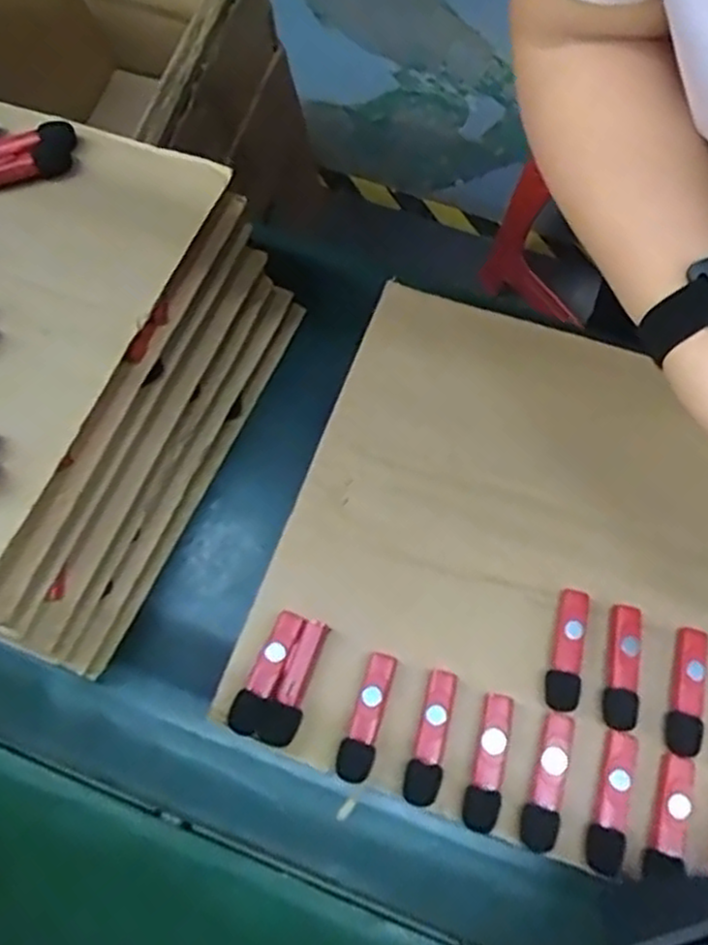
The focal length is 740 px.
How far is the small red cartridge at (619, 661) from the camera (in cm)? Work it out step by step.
Opposite edges: (624, 605), (620, 732)
True size across the view ≈ 7.2 cm
Apparent size = √((624 − 620)² + (732 − 605)²) = 127 px
Distance = focal length × true size ÷ apparent size = 740 × 7.2 ÷ 127 = 42.0 cm
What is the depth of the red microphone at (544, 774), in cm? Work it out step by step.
Opposite edges: (561, 713), (533, 852)
True size across the view ≈ 7.5 cm
Apparent size = √((561 − 533)² + (852 − 713)²) = 142 px
Distance = focal length × true size ÷ apparent size = 740 × 7.5 ÷ 142 = 39.1 cm
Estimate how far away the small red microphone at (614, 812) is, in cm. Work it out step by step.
Opposite edges: (623, 732), (600, 873)
True size across the view ≈ 7.5 cm
Apparent size = √((623 − 600)² + (873 − 732)²) = 143 px
Distance = focal length × true size ÷ apparent size = 740 × 7.5 ÷ 143 = 38.8 cm
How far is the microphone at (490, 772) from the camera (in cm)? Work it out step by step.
Opposite edges: (504, 696), (475, 832)
True size across the view ≈ 7.5 cm
Apparent size = √((504 − 475)² + (832 − 696)²) = 139 px
Distance = focal length × true size ÷ apparent size = 740 × 7.5 ÷ 139 = 39.9 cm
